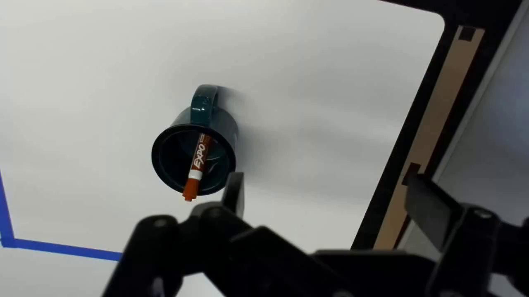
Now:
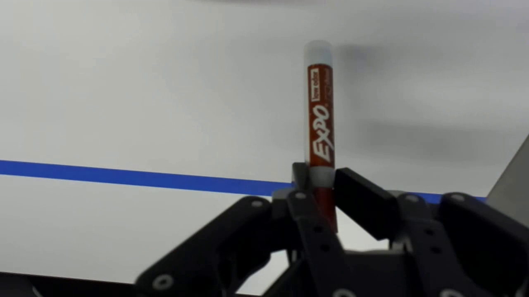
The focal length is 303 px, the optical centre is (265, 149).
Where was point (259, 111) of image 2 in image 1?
hidden
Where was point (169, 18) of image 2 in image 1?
hidden
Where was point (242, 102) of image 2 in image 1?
hidden
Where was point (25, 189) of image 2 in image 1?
[57, 263]
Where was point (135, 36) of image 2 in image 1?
[162, 193]
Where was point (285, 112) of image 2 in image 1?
hidden
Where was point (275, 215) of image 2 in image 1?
on the gripper
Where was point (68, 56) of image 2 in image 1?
[123, 197]
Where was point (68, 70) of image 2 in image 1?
[120, 203]
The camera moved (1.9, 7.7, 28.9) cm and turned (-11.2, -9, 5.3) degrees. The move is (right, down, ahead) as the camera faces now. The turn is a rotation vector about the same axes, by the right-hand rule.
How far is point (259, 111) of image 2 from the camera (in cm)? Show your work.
In image 1: hidden, so can't triangulate
Depth: about 28.5 cm
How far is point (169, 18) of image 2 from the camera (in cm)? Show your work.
In image 1: hidden, so can't triangulate
Depth: about 23.9 cm
